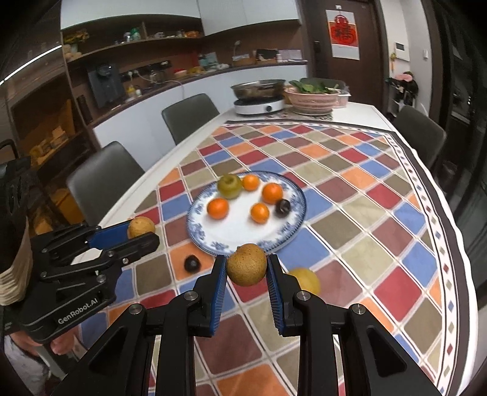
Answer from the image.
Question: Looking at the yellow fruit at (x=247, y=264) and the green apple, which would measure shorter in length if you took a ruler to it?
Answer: The yellow fruit.

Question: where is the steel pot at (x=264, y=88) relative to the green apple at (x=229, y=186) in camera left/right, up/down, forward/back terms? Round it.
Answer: 11 centimeters right, 45 centimeters up, 30 centimeters forward.

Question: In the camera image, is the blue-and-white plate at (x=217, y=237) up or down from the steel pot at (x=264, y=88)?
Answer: Down.

